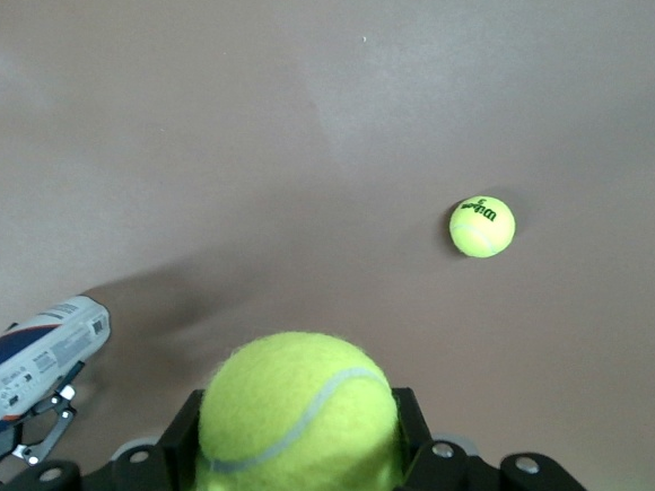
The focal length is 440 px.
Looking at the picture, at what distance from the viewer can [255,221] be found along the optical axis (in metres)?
0.520

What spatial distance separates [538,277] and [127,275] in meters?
0.504

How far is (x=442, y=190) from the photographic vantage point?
20.00 inches

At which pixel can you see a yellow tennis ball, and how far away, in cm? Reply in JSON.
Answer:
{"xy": [300, 420], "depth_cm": 11.1}

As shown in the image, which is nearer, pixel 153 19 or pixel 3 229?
pixel 153 19

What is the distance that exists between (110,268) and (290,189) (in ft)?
0.802

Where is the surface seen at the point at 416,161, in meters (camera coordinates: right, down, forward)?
(0.102, -0.096, 0.502)

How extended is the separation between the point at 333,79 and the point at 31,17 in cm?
33.4

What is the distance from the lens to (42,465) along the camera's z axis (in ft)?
0.349

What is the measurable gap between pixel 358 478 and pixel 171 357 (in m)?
0.504

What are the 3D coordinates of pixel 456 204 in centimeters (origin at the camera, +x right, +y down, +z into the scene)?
(15.2, -4.8, 51.2)

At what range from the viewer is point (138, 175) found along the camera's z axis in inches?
20.09

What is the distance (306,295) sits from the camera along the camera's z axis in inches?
21.24

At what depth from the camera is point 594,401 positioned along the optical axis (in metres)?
0.565

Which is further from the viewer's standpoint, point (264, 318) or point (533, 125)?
point (264, 318)

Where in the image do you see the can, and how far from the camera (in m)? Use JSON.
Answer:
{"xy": [34, 351], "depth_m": 0.417}

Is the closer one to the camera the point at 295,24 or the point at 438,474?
the point at 438,474

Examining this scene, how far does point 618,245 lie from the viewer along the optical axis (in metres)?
0.518

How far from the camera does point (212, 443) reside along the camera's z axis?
0.378 ft
